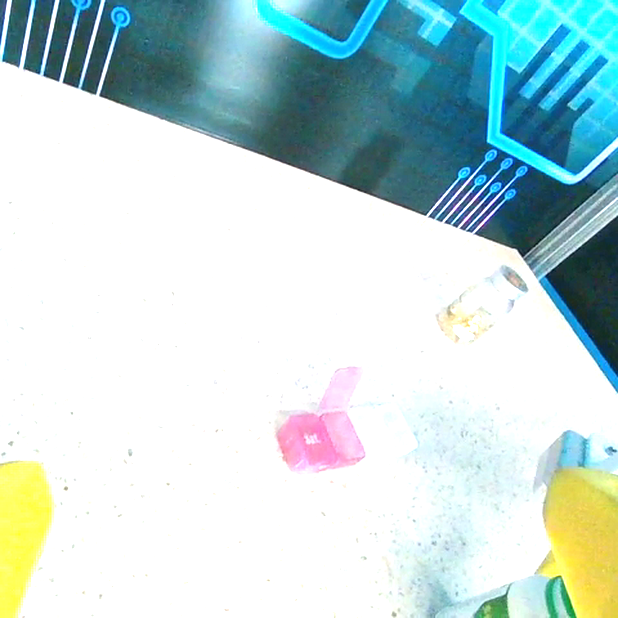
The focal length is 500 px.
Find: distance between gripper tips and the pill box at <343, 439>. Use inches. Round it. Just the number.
11
